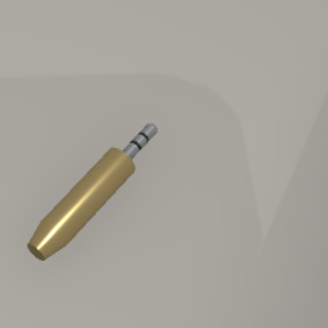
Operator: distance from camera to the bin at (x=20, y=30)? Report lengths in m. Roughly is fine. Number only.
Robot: 0.29
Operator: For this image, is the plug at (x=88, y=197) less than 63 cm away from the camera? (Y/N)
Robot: Y
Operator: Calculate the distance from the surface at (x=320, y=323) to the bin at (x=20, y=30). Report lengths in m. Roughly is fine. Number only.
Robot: 0.12
